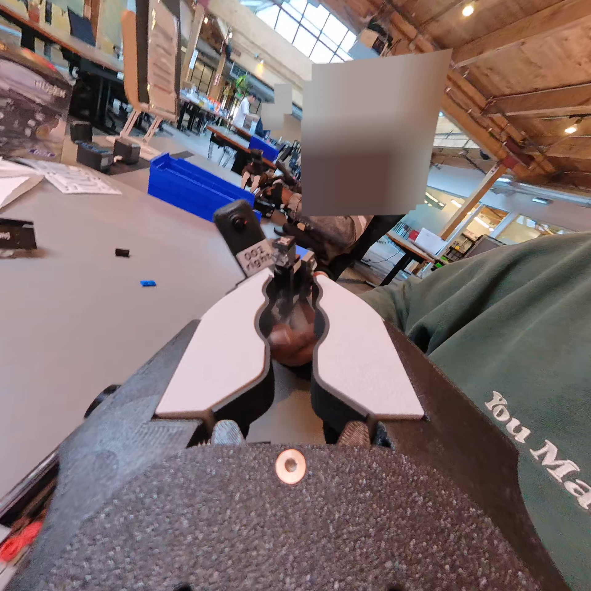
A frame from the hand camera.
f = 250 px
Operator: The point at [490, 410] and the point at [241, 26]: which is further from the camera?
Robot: the point at [241, 26]
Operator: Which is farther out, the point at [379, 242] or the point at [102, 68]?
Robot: the point at [379, 242]
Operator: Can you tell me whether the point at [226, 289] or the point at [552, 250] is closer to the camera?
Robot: the point at [552, 250]
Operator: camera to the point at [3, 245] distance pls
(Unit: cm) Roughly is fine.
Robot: around 25 cm
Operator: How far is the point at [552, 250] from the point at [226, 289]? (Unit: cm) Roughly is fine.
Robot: around 42 cm
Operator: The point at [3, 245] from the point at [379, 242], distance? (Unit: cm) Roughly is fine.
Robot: around 523 cm
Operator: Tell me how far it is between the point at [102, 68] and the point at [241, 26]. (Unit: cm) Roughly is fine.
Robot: around 413 cm
